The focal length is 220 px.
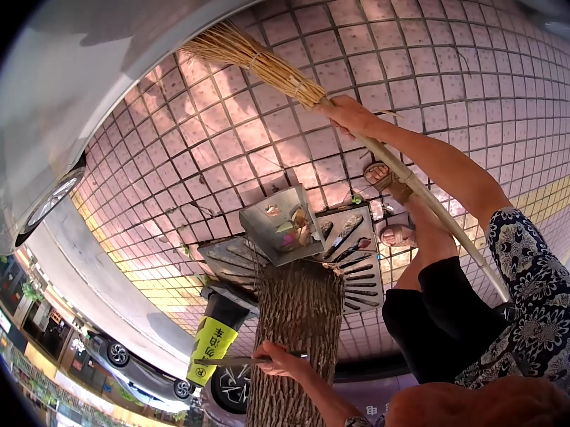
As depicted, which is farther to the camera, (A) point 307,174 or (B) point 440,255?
(A) point 307,174

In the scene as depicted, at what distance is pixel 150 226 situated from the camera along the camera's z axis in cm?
103.1

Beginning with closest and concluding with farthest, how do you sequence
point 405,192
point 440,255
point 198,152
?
point 440,255 → point 405,192 → point 198,152

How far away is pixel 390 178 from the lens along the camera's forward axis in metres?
0.686

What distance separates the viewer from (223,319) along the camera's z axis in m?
1.030

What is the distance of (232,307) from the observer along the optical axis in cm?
107.7

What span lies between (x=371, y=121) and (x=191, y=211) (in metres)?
0.844

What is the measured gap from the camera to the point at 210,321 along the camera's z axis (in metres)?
1.002

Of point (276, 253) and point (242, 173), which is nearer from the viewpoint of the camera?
point (242, 173)

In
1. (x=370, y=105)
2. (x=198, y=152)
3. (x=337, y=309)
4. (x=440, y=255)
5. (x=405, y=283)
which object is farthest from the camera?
(x=337, y=309)

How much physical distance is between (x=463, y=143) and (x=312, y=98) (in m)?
0.665

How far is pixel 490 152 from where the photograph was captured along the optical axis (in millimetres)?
589

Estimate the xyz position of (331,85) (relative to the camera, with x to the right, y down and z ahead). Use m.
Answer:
(0.138, -0.401, 0.591)

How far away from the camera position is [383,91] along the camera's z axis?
57.9cm

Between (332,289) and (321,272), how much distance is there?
0.097 metres

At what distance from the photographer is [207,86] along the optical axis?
63.5 cm

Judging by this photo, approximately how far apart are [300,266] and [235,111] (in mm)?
692

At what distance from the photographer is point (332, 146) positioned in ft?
2.341

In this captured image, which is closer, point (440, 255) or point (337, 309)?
point (440, 255)

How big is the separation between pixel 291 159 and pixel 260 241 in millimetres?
358

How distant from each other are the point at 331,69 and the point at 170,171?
2.404ft

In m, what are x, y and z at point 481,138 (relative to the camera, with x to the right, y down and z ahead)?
(0.786, -0.310, 0.578)

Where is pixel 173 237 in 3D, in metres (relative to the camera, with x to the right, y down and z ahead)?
(-0.589, 0.127, 1.049)
